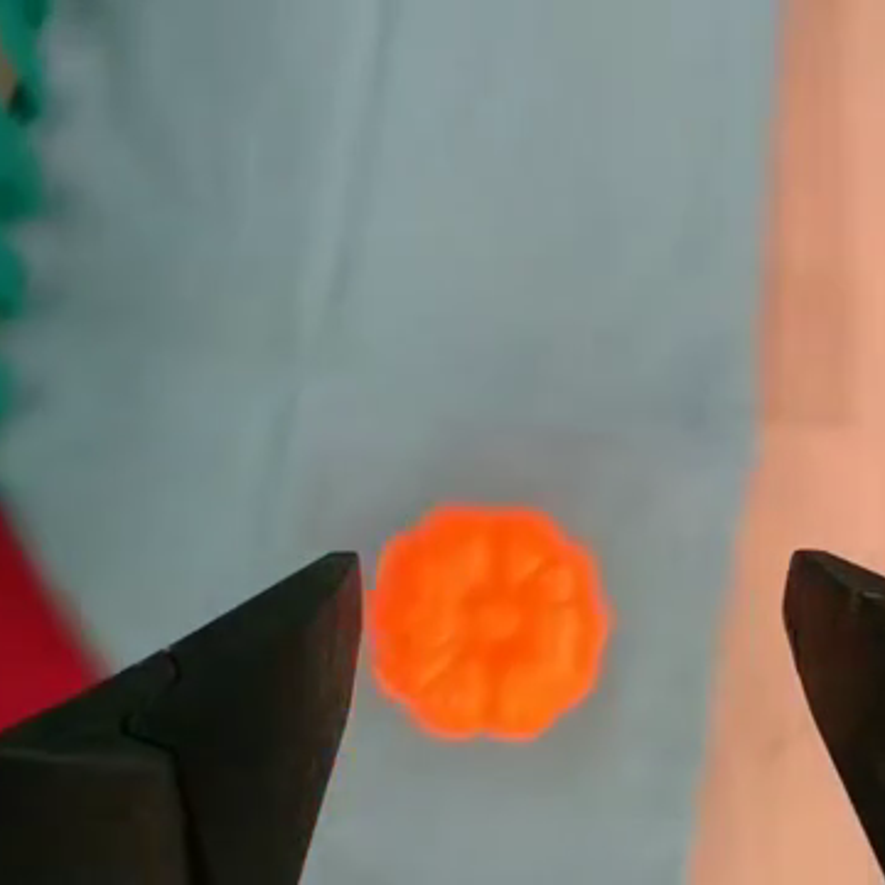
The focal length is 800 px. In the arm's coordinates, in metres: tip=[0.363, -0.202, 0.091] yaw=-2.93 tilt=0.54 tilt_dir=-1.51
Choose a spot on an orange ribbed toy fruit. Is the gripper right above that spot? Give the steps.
Orange ribbed toy fruit: pixel (487, 618)
Spot straight below the gripper: (508, 596)
Offset right in the image ≈ -0.004 m
Offset up in the image ≈ -0.004 m
Image right, in the arm's axes = (cos(yaw), sin(yaw)) = (cos(-2.93), sin(-2.93)) = (-0.978, -0.210)
Image up, in the arm's axes = (-sin(yaw), cos(yaw)) = (0.210, -0.978)
Move = offset right * image right + offset up * image up = -0.004 * (-0.978, -0.210) + (-0.004) * (0.210, -0.978) = (0.003, 0.005) m
New position = tip + move = (0.363, -0.202) + (0.003, 0.005) = (0.366, -0.197) m
Distance to move = sqrt(0.003^2 + 0.005^2) = 0.006 m
Lined up (within 0.02 m)? 0.006 < 0.02, so yes
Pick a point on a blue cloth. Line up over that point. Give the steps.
Blue cloth: pixel (394, 242)
Spot straight below the gripper: (508, 596)
Offset right in the image ≈ -0.025 m
Offset up in the image ≈ 0.091 m
Image right, in the arm's axes = (cos(yaw), sin(yaw)) = (cos(-2.93), sin(-2.93)) = (-0.978, -0.210)
Image up, in the arm's axes = (-sin(yaw), cos(yaw)) = (0.210, -0.978)
Move = offset right * image right + offset up * image up = -0.025 * (-0.978, -0.210) + 0.091 * (0.210, -0.978) = (0.044, -0.084) m
New position = tip + move = (0.363, -0.202) + (0.044, -0.084) = (0.407, -0.286) m
Distance to move = sqrt(0.044^2 + (-0.084)^2) = 0.095 m
Lined up before moving (within 0.02 m)? 0.095 >= 0.02, so no
